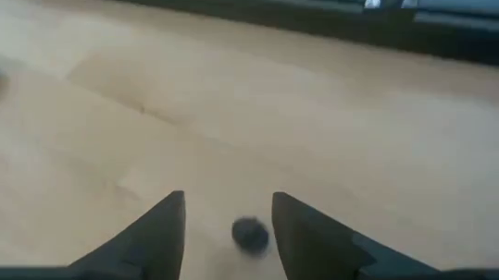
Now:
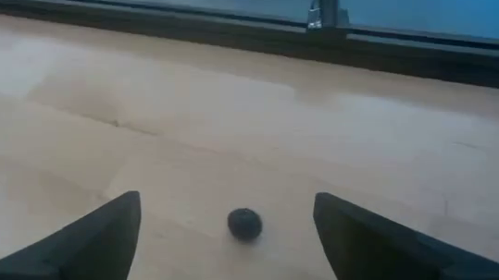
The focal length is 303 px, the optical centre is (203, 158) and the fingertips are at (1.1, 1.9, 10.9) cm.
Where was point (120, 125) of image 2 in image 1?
[146, 112]
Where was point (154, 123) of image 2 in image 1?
[179, 112]
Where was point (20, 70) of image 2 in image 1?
[66, 49]
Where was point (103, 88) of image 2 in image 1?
[137, 70]
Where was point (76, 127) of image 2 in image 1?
[106, 111]
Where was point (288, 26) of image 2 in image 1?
[342, 4]
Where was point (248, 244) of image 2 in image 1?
[254, 257]
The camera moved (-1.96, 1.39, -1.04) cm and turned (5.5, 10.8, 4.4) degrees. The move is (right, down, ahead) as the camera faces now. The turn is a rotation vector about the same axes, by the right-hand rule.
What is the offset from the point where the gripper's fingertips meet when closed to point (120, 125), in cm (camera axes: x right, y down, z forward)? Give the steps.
In image 1: (146, 112)
Lens distortion: small
With the camera's turn undone = (146, 112) rotated by (-5.5, -10.8, -4.4) degrees = (82, 147)
Disparity in x = 82 - 120 = -38 px
Pixels from centre = 82 - 203 = -121 px
Depth = (focal length * move right - pixels from centre * move ahead) / disparity = (303 * (-1.96) - (-121) * (-1.04)) / (-38) = (-593.88 - 125.84) / (-38) = -719.72 / (-38) = 18.9 cm
Right of the camera = (x - centre x) * depth / focal length = (120 - 203) * 18.9 / 303 = -5.2 cm
Down from the camera = (y - centre y) * depth / focal length = (125 - 158) * 18.9 / 303 = -2.1 cm
From the fingertips = (right, down, depth) - fingertips = (-5.2, -2.1, 18.9) - (1.1, 1.9, 10.9) = (-6.3, -4.0, 8.0) cm
If I closed now, would that point be between the fingertips? no
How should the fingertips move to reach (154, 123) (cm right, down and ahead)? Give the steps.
In image 1: (179, 112)
Lens distortion: small
With the camera's turn undone = (179, 112) rotated by (-5.5, -10.8, -4.4) degrees = (118, 145)
Disparity in x = 118 - 154 = -36 px
Pixels from centre = 118 - 203 = -85 px
Depth = (focal length * move right - pixels from centre * move ahead) / disparity = (303 * (-1.96) - (-85) * (-1.04)) / (-36) = (-593.88 - 88.4) / (-36) = -682.28 / (-36) = 19.0 cm
Right of the camera = (x - centre x) * depth / focal length = (154 - 203) * 19.0 / 303 = -3.1 cm
Down from the camera = (y - centre y) * depth / focal length = (123 - 158) * 19.0 / 303 = -2.2 cm
From the fingertips = (right, down, depth) - fingertips = (-3.1, -2.2, 19.0) - (1.1, 1.9, 10.9) = (-4.2, -4.1, 8.1) cm
If I closed now, would that point be between the fingertips? no
